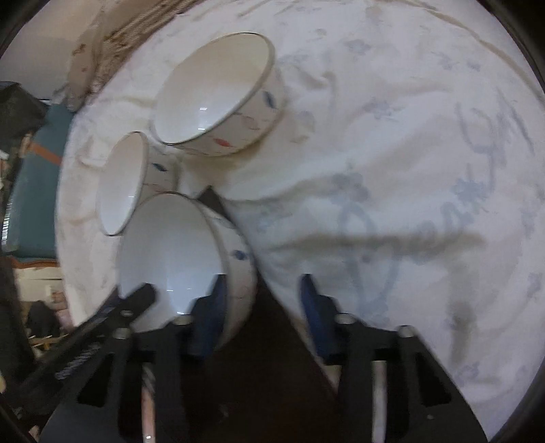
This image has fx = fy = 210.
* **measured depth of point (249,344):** 149 millimeters
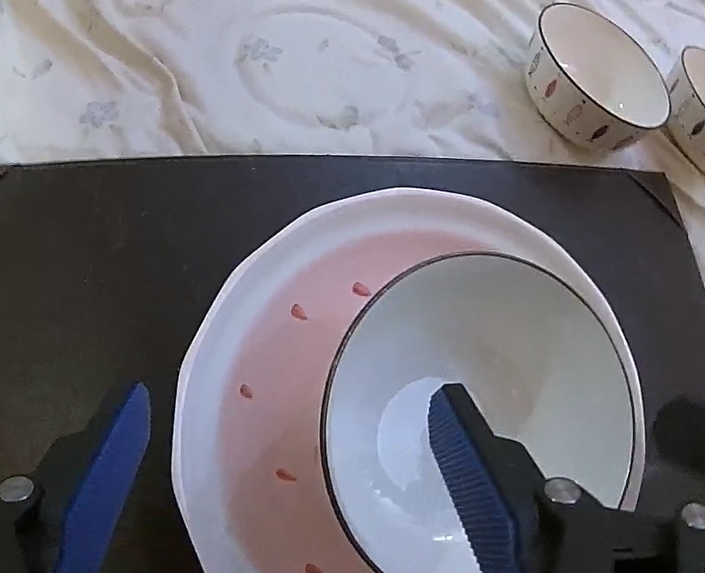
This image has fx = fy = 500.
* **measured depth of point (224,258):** 228 millimeters
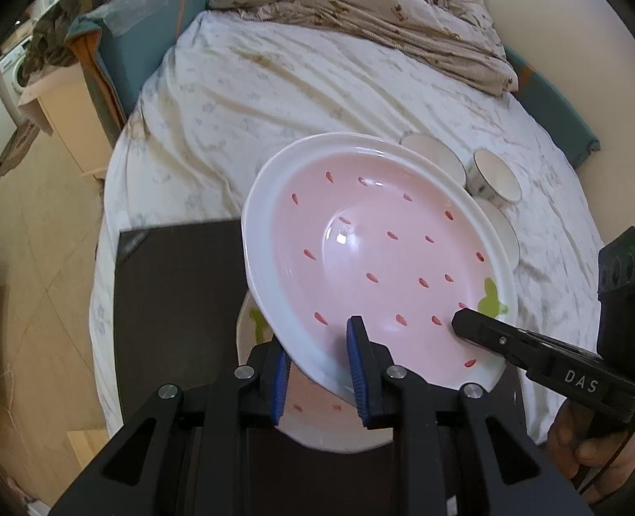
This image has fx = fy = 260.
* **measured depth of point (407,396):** 63 millimeters
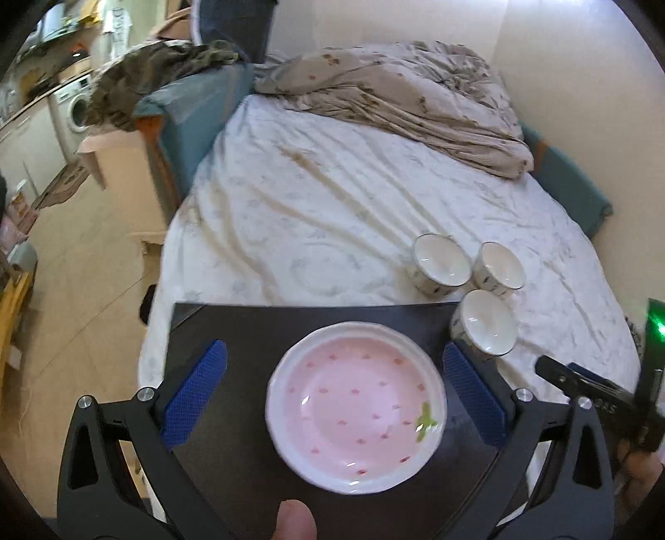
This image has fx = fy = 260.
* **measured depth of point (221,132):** 620 millimeters
